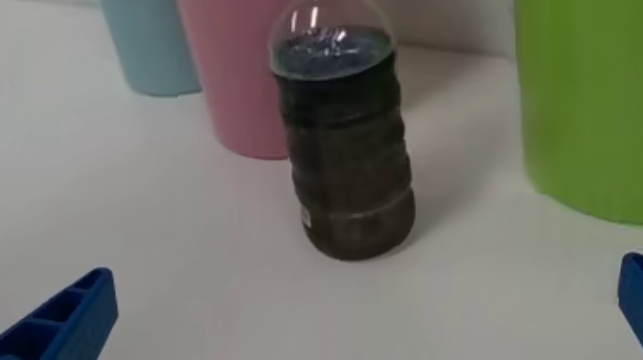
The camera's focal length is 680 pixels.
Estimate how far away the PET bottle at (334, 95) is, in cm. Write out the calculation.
Real span ≈ 6.5 cm
Endpoints: (279, 106), (399, 83)
Apparent span = √((399 − 279)² + (106 − 83)²) = 122 px
Depth = focal length × real span ÷ apparent span = 680 × 6.5 ÷ 122 = 36.2 cm
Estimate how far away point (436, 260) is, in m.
0.383
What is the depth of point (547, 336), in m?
0.324
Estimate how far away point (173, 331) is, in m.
0.360
